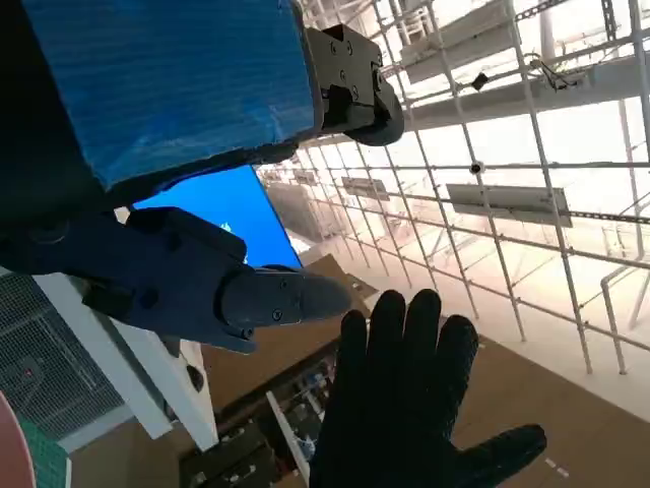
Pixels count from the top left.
From where the picture was taken, the spot at column 27, row 282 is about 1021 millimeters away.
The spot at column 83, row 327 sits 936 millimeters from the camera.
The distance from the camera to the spot at column 79, row 319 is 931 millimeters.
Straight-line distance, the spot at column 31, row 334 to the spot at column 79, row 319: 246 millimeters.
The z-distance from the camera to the spot at column 31, row 334 is 1052 millimeters.
